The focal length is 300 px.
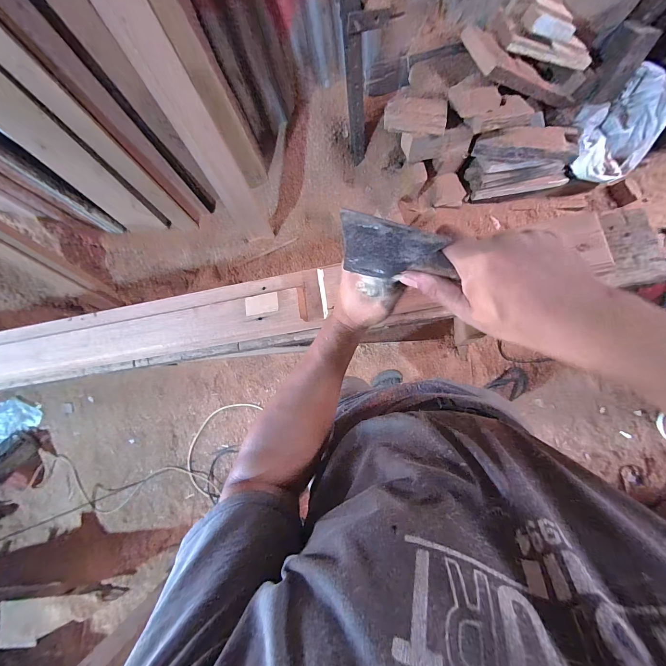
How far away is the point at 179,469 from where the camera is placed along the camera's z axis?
4.496 feet

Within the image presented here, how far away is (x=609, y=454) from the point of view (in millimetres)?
1155

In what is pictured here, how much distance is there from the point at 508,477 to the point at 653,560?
0.257 ft

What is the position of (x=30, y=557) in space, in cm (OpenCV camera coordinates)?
(-110.4, 82.0, 110.0)

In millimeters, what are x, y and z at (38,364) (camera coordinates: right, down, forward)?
(-608, 64, 620)

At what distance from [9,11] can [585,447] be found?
6.683 feet

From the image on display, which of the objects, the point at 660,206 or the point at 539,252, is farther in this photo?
the point at 660,206

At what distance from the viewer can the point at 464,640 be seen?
137mm

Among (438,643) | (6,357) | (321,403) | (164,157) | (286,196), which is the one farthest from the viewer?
(286,196)

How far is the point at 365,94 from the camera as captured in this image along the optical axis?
3.200 ft

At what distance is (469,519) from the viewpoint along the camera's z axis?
8.03 inches

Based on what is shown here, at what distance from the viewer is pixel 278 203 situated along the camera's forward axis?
1198 mm

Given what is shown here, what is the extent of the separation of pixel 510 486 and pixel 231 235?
49.35 inches

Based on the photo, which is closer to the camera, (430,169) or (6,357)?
(6,357)

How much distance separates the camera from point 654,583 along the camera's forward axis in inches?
5.93

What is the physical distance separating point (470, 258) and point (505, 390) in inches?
47.74

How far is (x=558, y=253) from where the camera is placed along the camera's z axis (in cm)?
22.4

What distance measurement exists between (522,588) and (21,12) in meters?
1.127

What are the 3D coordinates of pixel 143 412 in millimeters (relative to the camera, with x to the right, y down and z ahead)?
(-905, 378, 1428)

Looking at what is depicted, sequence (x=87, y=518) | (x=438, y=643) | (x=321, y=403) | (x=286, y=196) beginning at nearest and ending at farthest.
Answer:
1. (x=438, y=643)
2. (x=321, y=403)
3. (x=286, y=196)
4. (x=87, y=518)

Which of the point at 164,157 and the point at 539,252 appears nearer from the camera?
the point at 539,252

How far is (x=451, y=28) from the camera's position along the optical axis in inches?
34.56

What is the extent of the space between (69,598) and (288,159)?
1655 millimetres
